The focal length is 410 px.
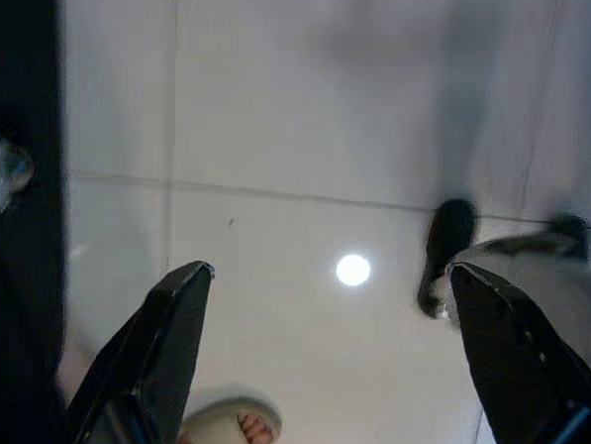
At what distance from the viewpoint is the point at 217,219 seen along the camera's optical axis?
593 millimetres

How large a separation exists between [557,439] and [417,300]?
52.8cm

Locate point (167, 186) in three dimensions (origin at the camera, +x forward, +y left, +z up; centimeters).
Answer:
(59.3, 18.7, 5.1)

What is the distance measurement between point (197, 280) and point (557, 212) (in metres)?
0.581

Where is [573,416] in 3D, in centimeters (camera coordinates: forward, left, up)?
(6.6, -4.6, -3.3)

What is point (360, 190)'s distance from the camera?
0.562 m

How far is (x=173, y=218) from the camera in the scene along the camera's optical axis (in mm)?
599

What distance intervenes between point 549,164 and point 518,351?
0.539 m

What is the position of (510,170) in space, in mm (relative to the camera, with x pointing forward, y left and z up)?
(528, -286, 68)

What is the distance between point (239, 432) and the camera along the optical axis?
2.082 feet

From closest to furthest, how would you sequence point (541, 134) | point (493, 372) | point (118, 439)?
point (118, 439) < point (493, 372) < point (541, 134)

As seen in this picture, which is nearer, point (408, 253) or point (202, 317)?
point (202, 317)

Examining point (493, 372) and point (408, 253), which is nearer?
point (493, 372)

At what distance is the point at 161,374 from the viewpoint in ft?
0.248

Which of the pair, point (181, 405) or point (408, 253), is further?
point (408, 253)

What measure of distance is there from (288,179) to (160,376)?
19.88 inches

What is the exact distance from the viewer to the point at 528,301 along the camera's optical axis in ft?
0.279

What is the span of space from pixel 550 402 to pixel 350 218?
0.502 m

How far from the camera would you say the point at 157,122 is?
0.583 meters

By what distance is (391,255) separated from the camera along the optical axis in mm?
566

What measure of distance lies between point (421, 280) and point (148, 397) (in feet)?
1.767

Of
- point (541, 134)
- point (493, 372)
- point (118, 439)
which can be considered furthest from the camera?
point (541, 134)

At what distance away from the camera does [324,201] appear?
0.571 m
